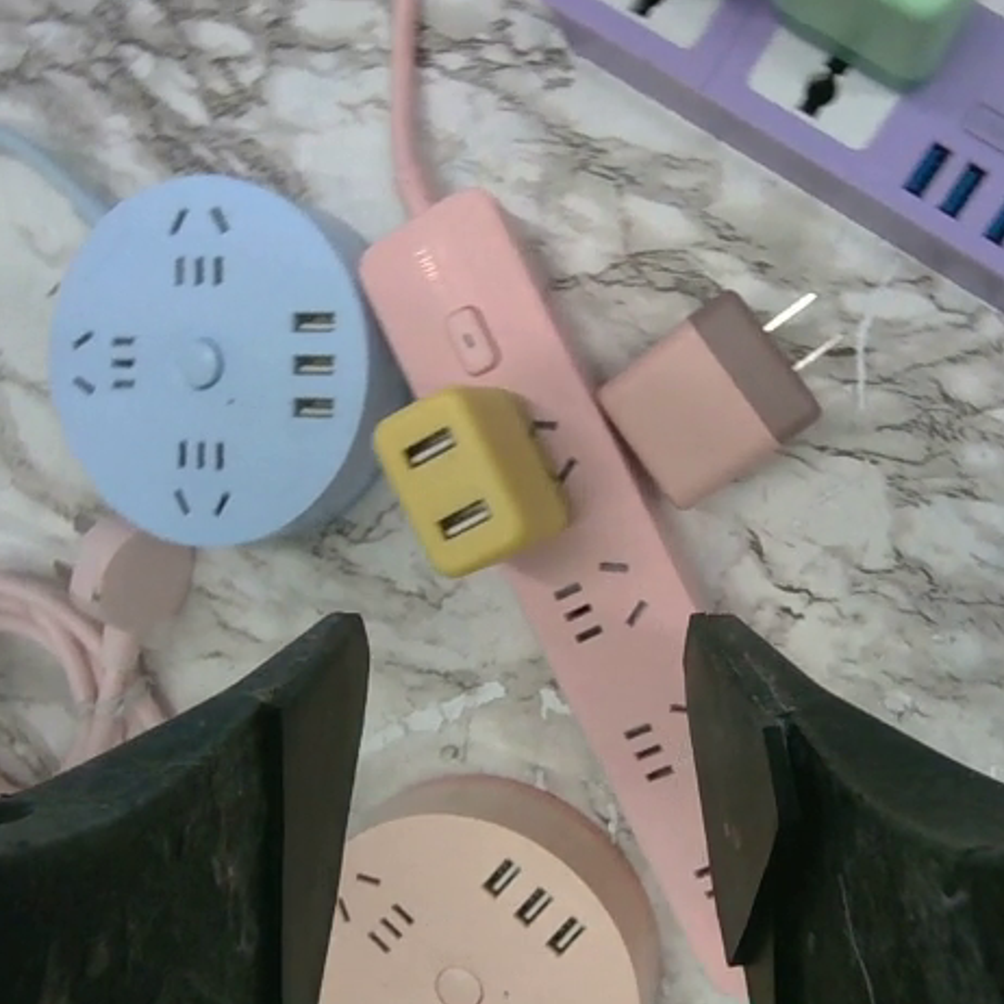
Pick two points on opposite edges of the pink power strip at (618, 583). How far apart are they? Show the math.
Real size ≈ 4.3 cm
Opposite edges: (533, 625), (674, 556)
Size in the image = √((674 − 533)² + (625 − 556)²) = 157 px
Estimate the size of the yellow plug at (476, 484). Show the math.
Real size ≈ 4.0 cm
Opposite edges: (432, 396), (512, 555)
Size in the image = √((512 − 432)² + (555 − 396)²) = 178 px
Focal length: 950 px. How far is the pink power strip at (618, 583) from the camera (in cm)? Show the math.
Distance from the camera = focal length × real size ÷ size in the image = 950 × 4.3 ÷ 157 = 26.0 cm
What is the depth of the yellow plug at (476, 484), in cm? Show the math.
Distance from the camera = focal length × real size ÷ size in the image = 950 × 4.0 ÷ 178 = 21.3 cm
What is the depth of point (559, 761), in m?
0.29
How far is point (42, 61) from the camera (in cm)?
31.0
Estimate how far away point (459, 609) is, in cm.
29.2
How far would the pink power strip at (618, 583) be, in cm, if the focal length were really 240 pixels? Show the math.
Distance from the camera = focal length × real size ÷ size in the image = 240 × 4.3 ÷ 157 = 6.6 cm
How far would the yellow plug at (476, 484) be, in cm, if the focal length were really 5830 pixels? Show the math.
Distance from the camera = focal length × real size ÷ size in the image = 5830 × 4.0 ÷ 178 = 131.0 cm
